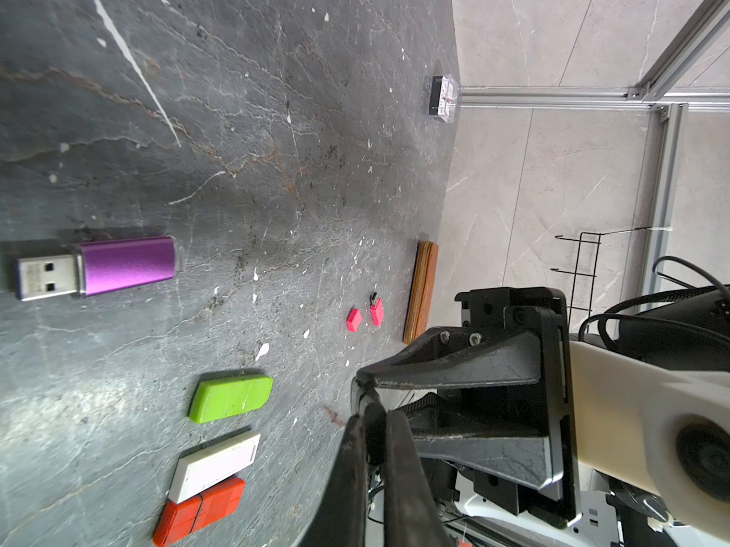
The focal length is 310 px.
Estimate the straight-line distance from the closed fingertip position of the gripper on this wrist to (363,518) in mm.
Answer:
31

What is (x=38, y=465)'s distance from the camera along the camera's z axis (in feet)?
0.363

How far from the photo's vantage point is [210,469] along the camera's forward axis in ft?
0.574

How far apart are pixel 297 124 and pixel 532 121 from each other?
805mm

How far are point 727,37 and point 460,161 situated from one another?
20.08 inches

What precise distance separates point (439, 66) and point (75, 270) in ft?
1.855

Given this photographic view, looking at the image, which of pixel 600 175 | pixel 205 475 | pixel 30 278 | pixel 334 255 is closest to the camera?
pixel 30 278

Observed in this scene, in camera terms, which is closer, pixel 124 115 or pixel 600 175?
pixel 124 115

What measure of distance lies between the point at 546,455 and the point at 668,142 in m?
0.854

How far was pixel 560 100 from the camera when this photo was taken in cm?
72.9

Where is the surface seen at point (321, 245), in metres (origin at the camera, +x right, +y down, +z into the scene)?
(-0.035, -0.023, 0.256)

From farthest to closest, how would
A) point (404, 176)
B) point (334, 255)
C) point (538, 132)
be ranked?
1. point (538, 132)
2. point (404, 176)
3. point (334, 255)

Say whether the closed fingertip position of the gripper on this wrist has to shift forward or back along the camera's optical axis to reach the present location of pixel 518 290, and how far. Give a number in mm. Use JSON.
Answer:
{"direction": "forward", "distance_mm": 61}

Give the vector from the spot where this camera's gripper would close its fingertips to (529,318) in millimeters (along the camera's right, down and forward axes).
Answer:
(74, -27, 46)

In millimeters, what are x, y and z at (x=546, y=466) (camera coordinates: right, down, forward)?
(77, 76, 129)

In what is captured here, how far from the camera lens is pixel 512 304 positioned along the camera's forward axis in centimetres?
15.8

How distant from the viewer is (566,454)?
5.47 inches

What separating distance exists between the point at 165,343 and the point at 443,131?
0.630m

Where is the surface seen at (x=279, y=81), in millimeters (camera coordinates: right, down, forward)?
(-49, -105, 176)

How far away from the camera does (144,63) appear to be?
4.48 inches

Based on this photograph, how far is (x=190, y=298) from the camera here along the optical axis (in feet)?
0.496

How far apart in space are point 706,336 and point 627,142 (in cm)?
78.9

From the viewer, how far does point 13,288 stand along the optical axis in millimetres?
96

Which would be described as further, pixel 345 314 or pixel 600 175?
pixel 600 175

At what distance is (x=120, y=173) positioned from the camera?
11.4 cm

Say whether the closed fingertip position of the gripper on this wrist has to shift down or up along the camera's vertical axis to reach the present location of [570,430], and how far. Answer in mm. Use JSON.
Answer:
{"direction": "down", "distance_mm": 19}

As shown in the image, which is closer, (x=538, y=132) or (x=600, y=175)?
(x=600, y=175)
